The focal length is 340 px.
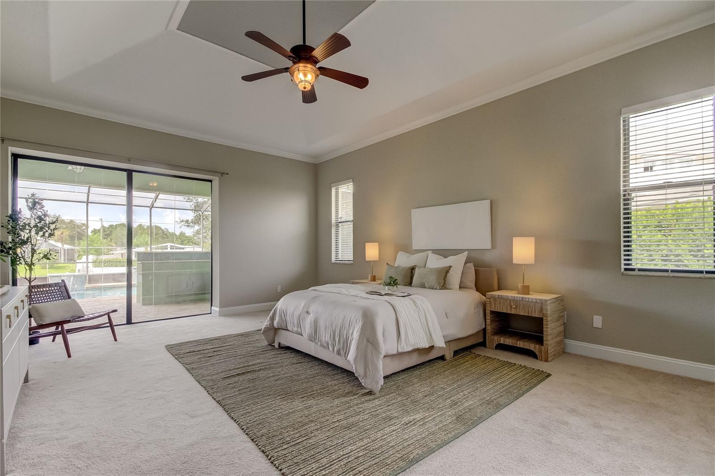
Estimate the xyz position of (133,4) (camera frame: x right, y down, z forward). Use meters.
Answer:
(-1.95, -2.04, 2.94)

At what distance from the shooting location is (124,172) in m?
5.05

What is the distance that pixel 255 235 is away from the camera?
19.9 feet

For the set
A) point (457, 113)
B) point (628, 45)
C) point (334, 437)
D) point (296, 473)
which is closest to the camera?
point (296, 473)

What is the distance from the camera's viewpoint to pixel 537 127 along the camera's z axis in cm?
378

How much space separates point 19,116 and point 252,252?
341 centimetres

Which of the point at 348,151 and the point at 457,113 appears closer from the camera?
the point at 457,113

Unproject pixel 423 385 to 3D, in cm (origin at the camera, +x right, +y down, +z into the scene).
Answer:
(53, 119, 271)

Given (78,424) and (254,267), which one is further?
(254,267)

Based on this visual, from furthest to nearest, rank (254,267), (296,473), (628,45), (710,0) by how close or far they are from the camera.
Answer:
(254,267)
(628,45)
(710,0)
(296,473)

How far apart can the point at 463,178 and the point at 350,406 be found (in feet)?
10.7

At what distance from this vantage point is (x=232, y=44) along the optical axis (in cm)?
348

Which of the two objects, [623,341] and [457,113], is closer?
[623,341]

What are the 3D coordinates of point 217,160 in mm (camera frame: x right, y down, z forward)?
(-2369, -1311, 5680)

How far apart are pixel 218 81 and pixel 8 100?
2454mm

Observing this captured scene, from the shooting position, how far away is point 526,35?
122 inches

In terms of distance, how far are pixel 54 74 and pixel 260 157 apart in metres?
2.95

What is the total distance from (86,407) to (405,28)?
4.10 meters

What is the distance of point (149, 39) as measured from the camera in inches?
132

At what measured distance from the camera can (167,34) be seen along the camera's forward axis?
3.33 meters

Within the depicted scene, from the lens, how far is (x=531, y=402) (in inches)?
95.3

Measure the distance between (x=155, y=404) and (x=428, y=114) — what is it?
4.55 metres

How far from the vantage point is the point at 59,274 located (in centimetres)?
454
